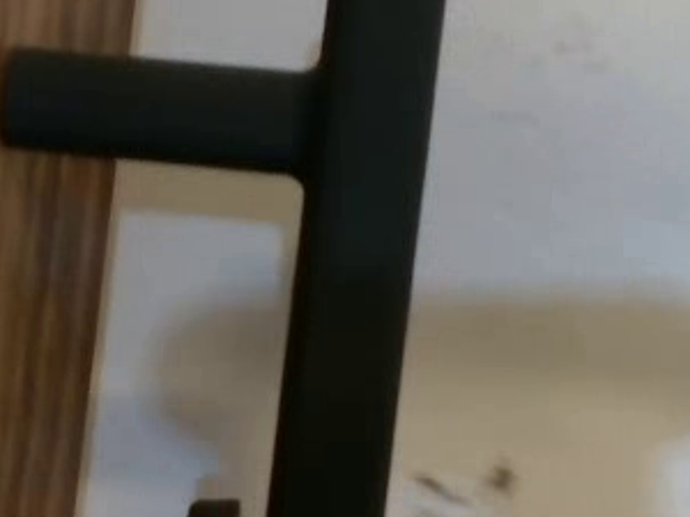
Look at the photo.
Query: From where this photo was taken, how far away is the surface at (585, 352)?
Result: 9.2 in
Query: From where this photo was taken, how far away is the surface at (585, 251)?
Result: 9.3 in
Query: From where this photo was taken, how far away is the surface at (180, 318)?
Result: 9.6 in
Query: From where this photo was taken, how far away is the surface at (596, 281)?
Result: 9.2 in
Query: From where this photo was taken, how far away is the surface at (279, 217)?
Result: 9.6 in
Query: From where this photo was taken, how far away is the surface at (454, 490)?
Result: 9.3 in
